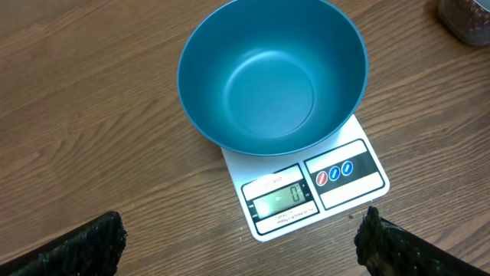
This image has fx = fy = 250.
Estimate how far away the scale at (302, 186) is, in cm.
26.7
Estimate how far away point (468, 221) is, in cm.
24.6
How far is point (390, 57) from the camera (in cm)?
31.6
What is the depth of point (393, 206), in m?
0.261
